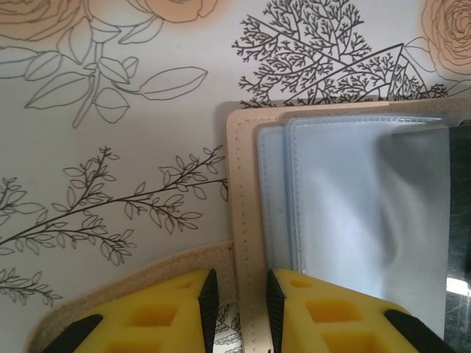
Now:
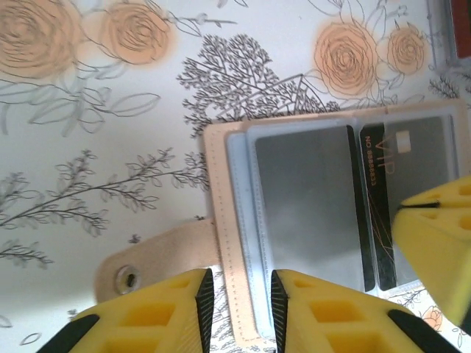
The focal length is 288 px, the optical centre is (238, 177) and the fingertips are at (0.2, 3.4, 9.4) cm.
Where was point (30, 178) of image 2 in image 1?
[28, 186]
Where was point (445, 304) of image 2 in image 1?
out of view
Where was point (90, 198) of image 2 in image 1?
[111, 214]
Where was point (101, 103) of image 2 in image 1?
[125, 80]
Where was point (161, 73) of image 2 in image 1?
[210, 38]
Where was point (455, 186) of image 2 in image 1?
out of view
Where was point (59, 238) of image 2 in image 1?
[69, 267]
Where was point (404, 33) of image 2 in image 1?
out of view
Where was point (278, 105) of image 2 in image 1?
[367, 88]
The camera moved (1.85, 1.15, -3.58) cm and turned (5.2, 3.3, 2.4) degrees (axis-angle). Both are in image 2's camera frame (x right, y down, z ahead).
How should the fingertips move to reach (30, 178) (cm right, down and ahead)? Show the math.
Same point in image 1: (28, 186)
Lens distortion: small
With the camera's turn undone = (28, 186) rotated by (-5.2, -3.3, -2.4) degrees = (1, 223)
Disparity in y = 223 − 178 = 45 px
Pixels from centre = 223 − 177 = 46 px
Depth = (focal length × move down − pixels from centre × move ahead) / disparity = (288 × 1.15 − 46 × (-3.58)) / 45 = (331.2 − (-164.68)) / 45 = 495.88 / 45 = 11.0 cm
Right of the camera = (x − centre x) × depth / focal length = (30 − 238) × 11.0 / 288 = -7.9 cm
Down from the camera = (y − centre y) × depth / focal length = (178 − 177) × 11.0 / 288 = 0.0 cm
From the fingertips = (right, down, depth) − fingertips = (-7.9, 0.0, 11.0) − (0.2, 3.4, 9.4) = (-8.1, -3.4, 1.6) cm
Between the fingers? no
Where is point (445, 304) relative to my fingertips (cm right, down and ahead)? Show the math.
Same point in image 1: out of view, so can't triangulate
Depth ≈ 9.9 cm
Right of the camera ≈ 7.3 cm
Down from the camera ≈ 4.5 cm
From the fingertips = (right, down, depth) − fingertips = (7.3, 4.5, 9.9) − (0.2, 3.4, 9.4) = (7.1, 1.1, 0.5) cm
Between the fingers? no
